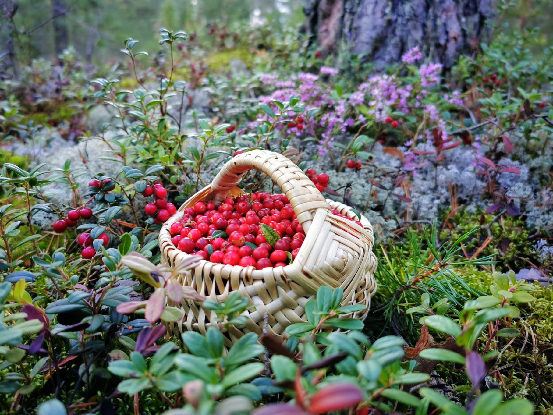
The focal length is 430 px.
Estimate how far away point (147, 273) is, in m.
0.198
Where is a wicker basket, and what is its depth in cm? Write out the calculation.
Location: (289, 283)
Edge pixels: (166, 264), (373, 238)
Size in the image = sqrt((373 - 166)**2 + (264 - 238)**2) = 209 px
True size ~ 11.7 cm
Depth = focal length * true size / size in the image = 430 * 11.7 / 209 = 24.1 cm
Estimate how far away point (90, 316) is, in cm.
22.4
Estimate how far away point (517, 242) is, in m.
0.365
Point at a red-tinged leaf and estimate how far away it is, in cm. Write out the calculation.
Location: (475, 367)
Edge pixels: (471, 350), (478, 384)
Size in the image = sqrt((478 - 471)**2 + (384 - 350)**2) = 35 px
True size ~ 1.4 cm
Depth = focal length * true size / size in the image = 430 * 1.4 / 35 = 17.2 cm
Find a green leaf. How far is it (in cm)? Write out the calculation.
Location: (442, 355)
Edge pixels: (419, 353), (464, 359)
Size in the image = sqrt((464 - 419)**2 + (359 - 353)**2) = 45 px
True size ~ 1.9 cm
Depth = focal length * true size / size in the image = 430 * 1.9 / 45 = 18.2 cm
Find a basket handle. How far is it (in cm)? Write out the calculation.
Location: (279, 175)
Edge pixels: (223, 165), (329, 205)
Size in the image = sqrt((329 - 223)**2 + (205 - 165)**2) = 113 px
True size ~ 6.9 cm
Depth = focal length * true size / size in the image = 430 * 6.9 / 113 = 26.3 cm
